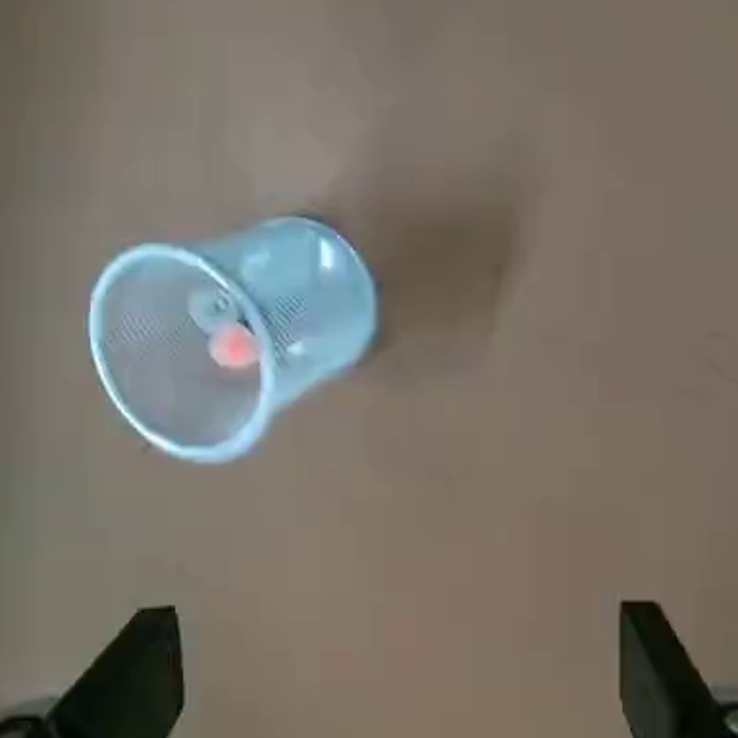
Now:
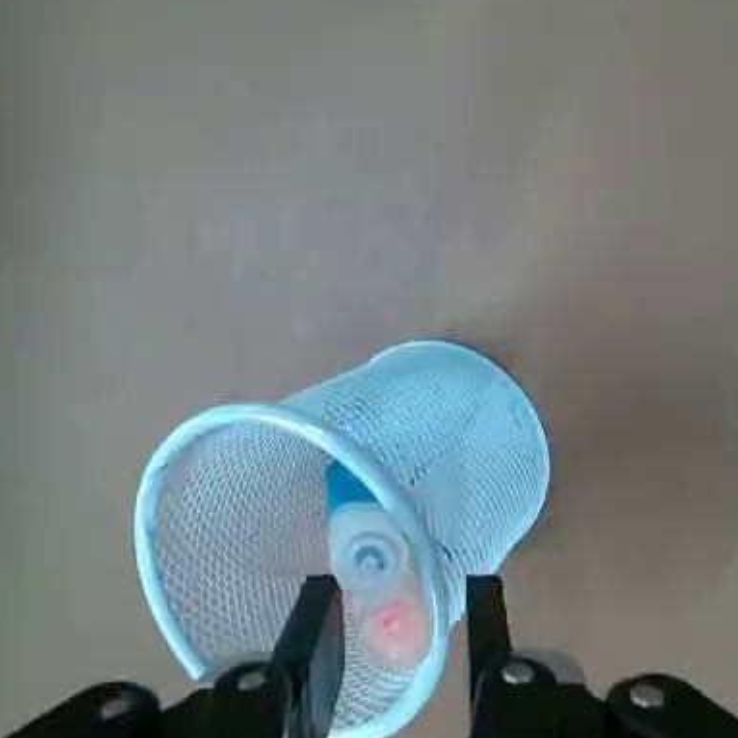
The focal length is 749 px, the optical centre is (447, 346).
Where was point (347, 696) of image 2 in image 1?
[235, 421]
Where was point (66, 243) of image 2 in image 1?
[27, 198]
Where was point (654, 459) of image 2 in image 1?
[439, 275]
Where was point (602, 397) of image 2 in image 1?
[400, 239]
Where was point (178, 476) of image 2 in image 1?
[115, 308]
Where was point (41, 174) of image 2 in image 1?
[0, 148]
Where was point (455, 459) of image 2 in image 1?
[289, 277]
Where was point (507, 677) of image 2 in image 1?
on the gripper
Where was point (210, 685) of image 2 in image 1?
on the gripper
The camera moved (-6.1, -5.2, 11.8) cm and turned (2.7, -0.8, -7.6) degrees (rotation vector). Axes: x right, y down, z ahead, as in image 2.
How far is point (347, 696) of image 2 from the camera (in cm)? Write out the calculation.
In image 1: (235, 421)
Lens distortion: small
Corrected for the turn = (235, 421) rotated by (-2.7, 0.8, 7.6) degrees = (235, 428)
Shift in y = 428 - 696 = -268 px
Pixels from centre = 428 - 346 = 82 px
Depth = (focal length · move down - pixels from centre · move ahead) / shift = (749 · (-5.2) - 82 · 11.8) / (-268) = (-3894.8 - 967.6) / (-268) = -4862.4 / (-268) = 18.1 cm
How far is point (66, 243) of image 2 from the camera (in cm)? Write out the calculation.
In image 1: (27, 198)
Lens distortion: small
Corrected for the turn = (27, 198) rotated by (-2.7, 0.8, 7.6) degrees = (65, 183)
Shift in y = 183 - 243 = -60 px
Pixels from centre = 183 - 346 = -163 px
Depth = (focal length · move down - pixels from centre · move ahead) / shift = (749 · (-5.2) - (-163) · 11.8) / (-60) = (-3894.8 - (-1923.4)) / (-60) = -1971.4 / (-60) = 32.9 cm
